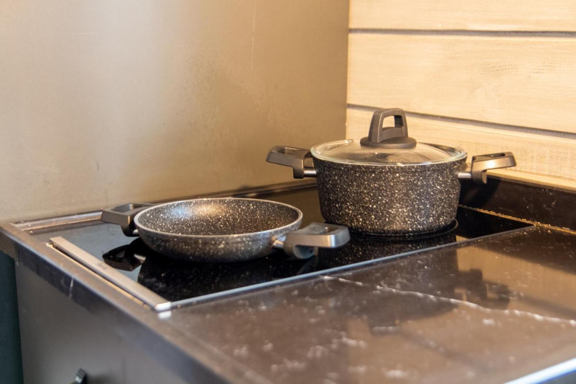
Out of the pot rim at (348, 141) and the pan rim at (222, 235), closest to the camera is the pan rim.
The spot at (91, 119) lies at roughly 1.52 metres from the camera.
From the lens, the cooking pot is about 1.37 metres away.
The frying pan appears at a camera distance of 1.43 metres.
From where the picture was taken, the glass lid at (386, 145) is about 1.43 metres away.
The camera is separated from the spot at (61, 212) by 1.51 metres.
